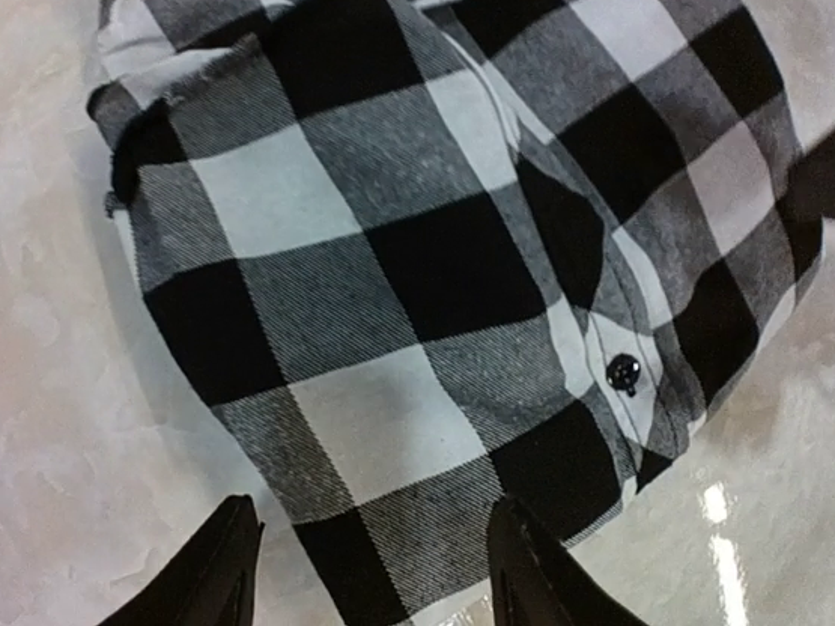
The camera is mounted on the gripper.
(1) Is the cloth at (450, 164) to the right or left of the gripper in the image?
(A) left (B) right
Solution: (B)
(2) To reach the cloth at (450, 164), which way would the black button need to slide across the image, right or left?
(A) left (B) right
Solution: (A)
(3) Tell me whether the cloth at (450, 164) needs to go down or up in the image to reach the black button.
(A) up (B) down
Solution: (B)
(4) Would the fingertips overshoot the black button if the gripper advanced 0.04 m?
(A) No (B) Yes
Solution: (A)
